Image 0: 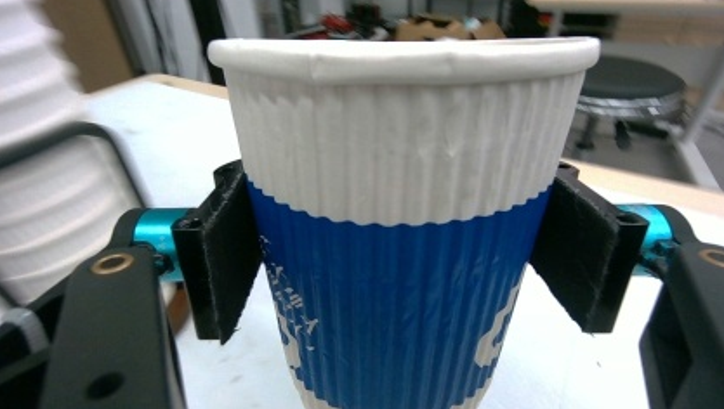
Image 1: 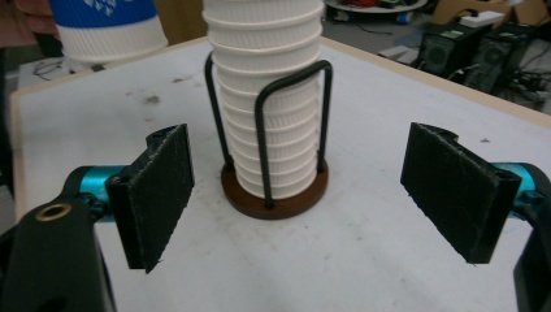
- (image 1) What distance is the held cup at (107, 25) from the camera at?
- 7.7 inches
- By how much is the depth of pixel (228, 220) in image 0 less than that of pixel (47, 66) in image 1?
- 78.5 inches
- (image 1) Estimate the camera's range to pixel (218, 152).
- 12.8 inches
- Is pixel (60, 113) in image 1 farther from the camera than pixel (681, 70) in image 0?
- Nope
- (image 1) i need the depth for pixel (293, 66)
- 6.9 inches
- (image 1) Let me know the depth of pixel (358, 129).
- 13.6 inches
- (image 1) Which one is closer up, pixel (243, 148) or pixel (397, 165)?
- Pixel (243, 148)
